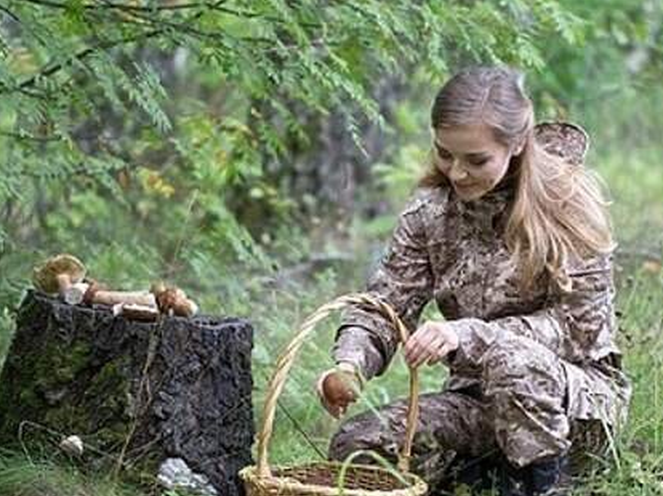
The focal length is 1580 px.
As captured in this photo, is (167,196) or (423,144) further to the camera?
(423,144)

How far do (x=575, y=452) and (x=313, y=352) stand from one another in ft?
5.95

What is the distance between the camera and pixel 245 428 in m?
4.07

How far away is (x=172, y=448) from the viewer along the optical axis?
3907mm

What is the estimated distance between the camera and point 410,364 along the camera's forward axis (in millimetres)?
3681

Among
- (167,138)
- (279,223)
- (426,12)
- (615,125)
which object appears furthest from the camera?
(615,125)

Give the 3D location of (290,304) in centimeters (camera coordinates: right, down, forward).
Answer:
(-17, 23, 652)

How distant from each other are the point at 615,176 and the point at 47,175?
516cm

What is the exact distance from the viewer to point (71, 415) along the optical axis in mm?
3930

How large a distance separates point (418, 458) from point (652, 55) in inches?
367

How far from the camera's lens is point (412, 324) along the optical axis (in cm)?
442

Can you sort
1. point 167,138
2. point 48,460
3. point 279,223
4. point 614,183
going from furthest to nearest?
point 614,183
point 279,223
point 167,138
point 48,460

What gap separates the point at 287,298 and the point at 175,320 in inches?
98.0

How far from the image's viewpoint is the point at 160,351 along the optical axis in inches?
153

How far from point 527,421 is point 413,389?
0.99 ft

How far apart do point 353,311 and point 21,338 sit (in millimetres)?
851

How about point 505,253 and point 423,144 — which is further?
point 423,144

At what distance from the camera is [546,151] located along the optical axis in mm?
4277

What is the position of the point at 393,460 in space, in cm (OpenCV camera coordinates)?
(16, 55, 413)

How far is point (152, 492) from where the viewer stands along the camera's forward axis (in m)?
3.86

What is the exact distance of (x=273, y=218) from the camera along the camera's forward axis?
7.83 metres

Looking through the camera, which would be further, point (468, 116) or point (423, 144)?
point (423, 144)

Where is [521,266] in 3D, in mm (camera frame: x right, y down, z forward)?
(491, 48, 4075)
